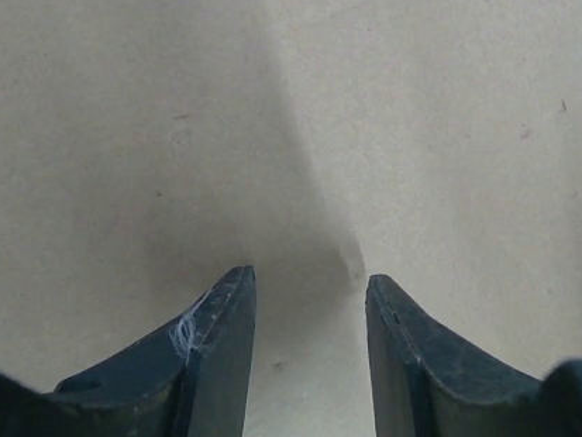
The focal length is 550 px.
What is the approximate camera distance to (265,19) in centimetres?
15.3

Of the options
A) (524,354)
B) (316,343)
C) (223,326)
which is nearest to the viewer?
(223,326)

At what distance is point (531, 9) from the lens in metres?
0.175

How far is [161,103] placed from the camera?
148 mm

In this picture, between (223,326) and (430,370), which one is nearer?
(430,370)

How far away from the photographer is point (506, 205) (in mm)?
182

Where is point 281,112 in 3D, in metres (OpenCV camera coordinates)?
(-0.003, -0.030, 0.157)

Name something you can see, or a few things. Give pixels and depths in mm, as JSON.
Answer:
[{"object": "box lid", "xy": [327, 113], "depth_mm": 161}]

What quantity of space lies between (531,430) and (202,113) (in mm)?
125

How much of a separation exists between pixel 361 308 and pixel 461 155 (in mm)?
58

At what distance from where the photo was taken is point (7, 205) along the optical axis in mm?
140

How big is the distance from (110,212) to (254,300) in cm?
4.5

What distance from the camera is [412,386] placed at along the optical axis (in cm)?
7.8

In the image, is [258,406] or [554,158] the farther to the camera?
[554,158]

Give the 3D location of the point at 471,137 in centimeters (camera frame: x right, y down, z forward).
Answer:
(5.8, -2.6, 17.5)

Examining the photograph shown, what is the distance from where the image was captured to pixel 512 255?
0.611 feet

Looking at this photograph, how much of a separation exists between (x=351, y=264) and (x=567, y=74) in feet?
0.323

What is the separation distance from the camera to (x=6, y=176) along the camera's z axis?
14.0 centimetres
